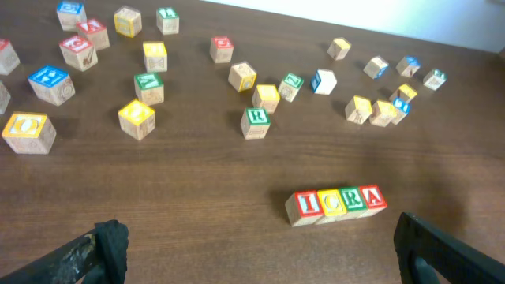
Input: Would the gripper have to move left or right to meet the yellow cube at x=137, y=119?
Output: left
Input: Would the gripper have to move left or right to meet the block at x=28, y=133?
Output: left
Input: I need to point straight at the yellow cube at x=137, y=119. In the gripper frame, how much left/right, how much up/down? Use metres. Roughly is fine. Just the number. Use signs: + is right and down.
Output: -0.14, 0.04
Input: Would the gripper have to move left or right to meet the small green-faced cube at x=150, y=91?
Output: left
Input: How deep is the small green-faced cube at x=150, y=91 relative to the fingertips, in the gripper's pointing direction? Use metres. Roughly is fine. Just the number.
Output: 0.26
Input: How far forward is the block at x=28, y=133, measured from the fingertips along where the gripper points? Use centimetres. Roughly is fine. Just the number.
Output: 16
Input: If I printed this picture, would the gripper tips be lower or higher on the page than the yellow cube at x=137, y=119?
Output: lower
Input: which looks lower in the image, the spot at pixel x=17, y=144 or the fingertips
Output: the fingertips
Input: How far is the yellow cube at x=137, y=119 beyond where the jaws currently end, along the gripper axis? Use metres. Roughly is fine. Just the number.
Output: 0.21
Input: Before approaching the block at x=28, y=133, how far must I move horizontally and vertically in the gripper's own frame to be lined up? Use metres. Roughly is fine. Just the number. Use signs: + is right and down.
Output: -0.23, 0.03
